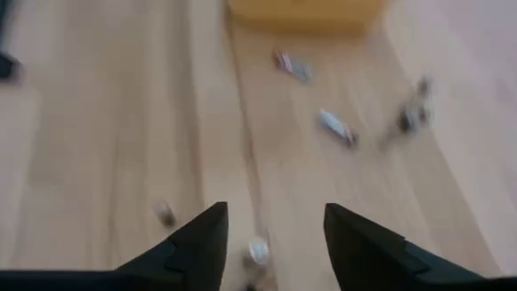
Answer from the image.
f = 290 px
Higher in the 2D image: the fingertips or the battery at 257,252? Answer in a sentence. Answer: In the 2D image, the fingertips appear higher than the battery at 257,252.
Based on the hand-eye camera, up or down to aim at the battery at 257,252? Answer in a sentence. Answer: Seen from the hand camera, aiming at the battery at 257,252 calls for a shift down.
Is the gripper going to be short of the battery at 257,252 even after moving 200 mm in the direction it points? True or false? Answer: False
